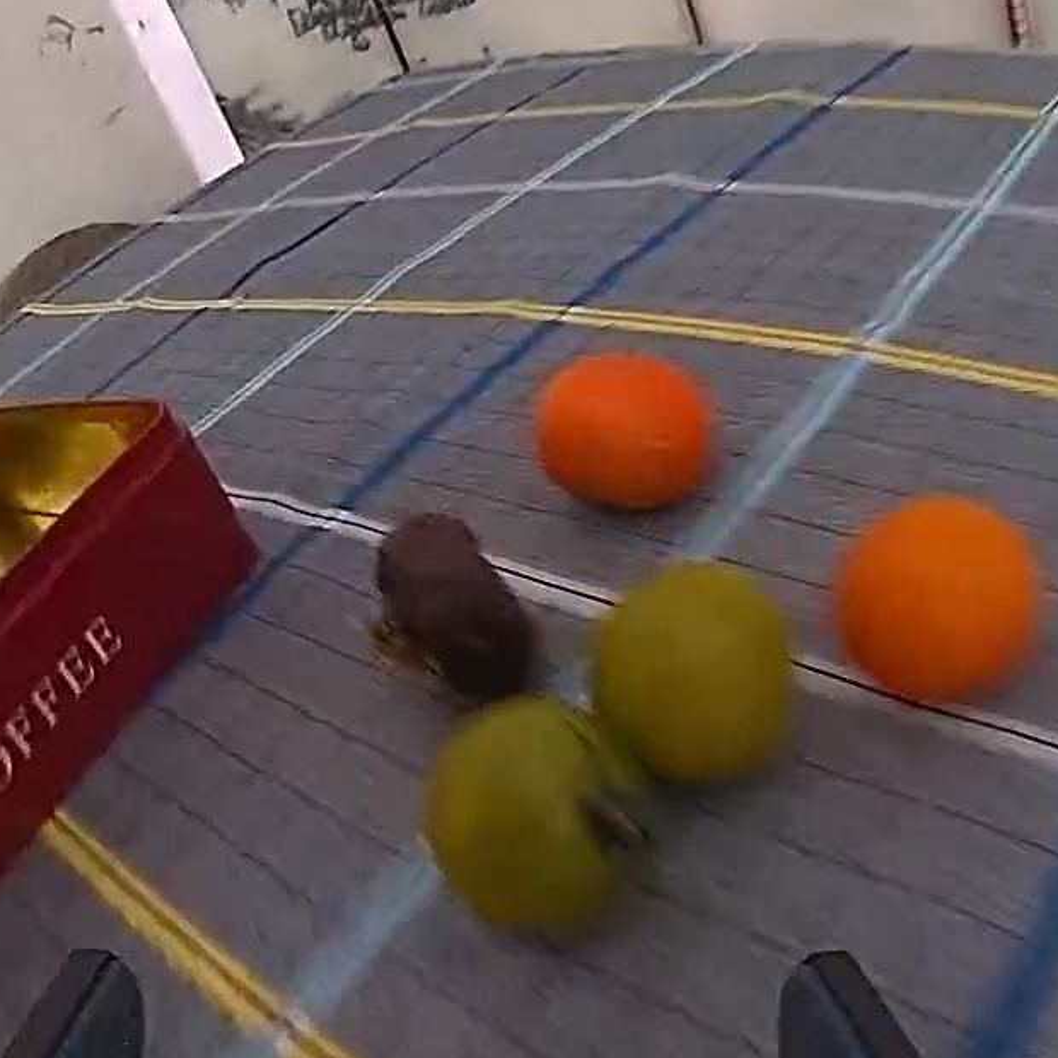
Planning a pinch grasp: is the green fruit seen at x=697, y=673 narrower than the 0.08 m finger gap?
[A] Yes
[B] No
A
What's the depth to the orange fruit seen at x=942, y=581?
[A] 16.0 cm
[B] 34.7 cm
A
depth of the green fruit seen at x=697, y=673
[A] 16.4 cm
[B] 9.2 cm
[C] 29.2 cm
A
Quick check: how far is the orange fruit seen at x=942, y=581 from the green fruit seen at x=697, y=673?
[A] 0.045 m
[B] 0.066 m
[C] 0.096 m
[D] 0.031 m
A
